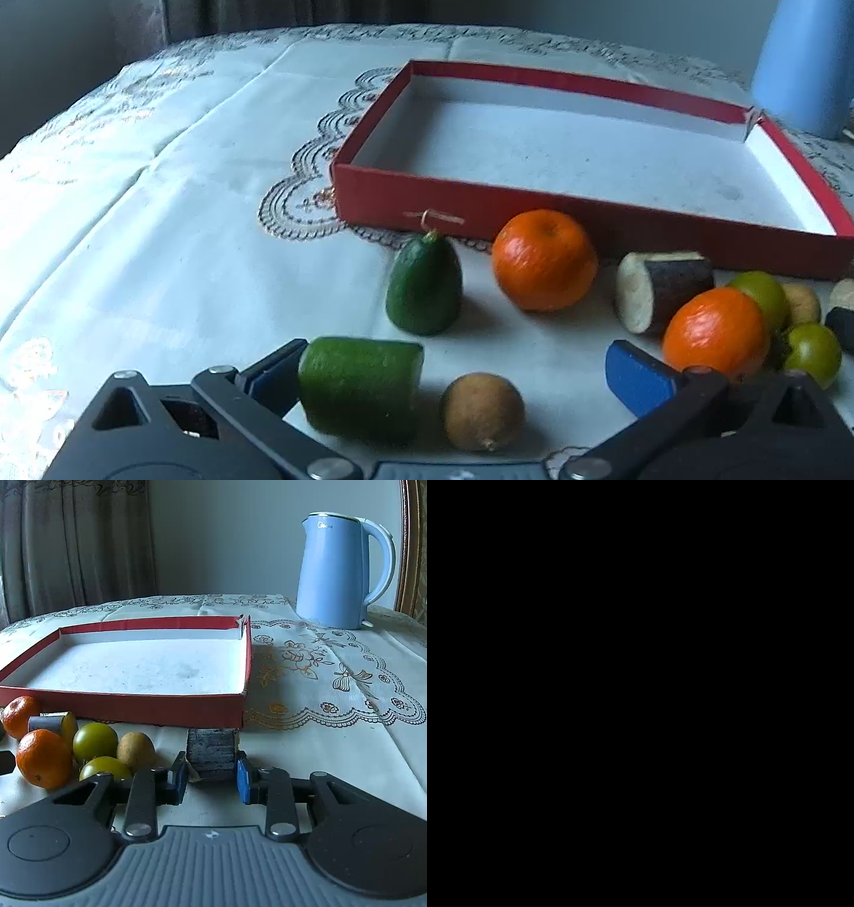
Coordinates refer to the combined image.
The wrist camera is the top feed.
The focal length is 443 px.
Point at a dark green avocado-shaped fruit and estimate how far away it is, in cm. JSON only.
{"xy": [424, 287], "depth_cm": 16.4}
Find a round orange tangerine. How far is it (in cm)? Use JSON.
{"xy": [545, 259], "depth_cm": 17.1}
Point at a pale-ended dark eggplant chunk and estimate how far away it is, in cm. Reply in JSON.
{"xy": [663, 290], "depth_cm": 15.9}
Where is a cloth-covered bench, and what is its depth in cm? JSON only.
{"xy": [148, 228], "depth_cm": 21.2}
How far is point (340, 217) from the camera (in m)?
0.223
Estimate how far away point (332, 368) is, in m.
0.122
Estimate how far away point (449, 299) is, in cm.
16.9
